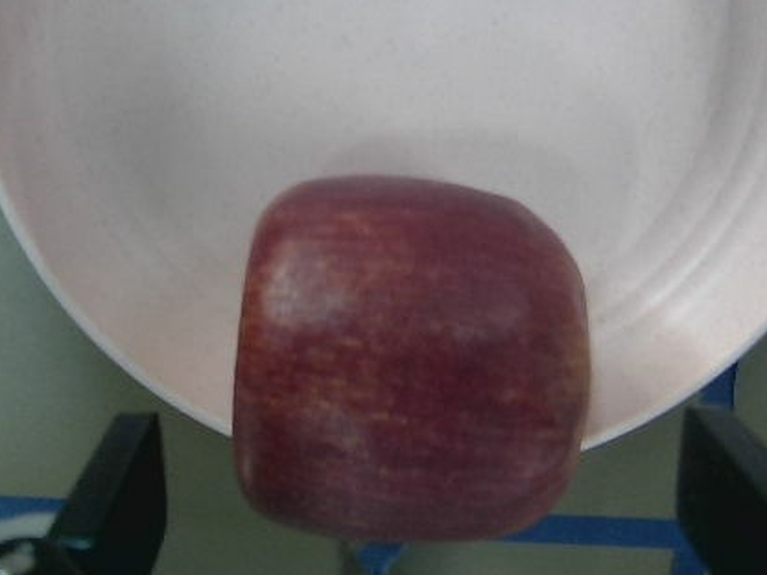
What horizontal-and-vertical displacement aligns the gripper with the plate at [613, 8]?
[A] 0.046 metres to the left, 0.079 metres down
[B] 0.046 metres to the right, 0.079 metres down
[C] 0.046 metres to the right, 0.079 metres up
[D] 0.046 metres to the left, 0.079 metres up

C

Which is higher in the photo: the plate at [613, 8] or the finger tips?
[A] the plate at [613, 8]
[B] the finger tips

A

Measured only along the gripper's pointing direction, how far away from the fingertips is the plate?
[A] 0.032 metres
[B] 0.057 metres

B

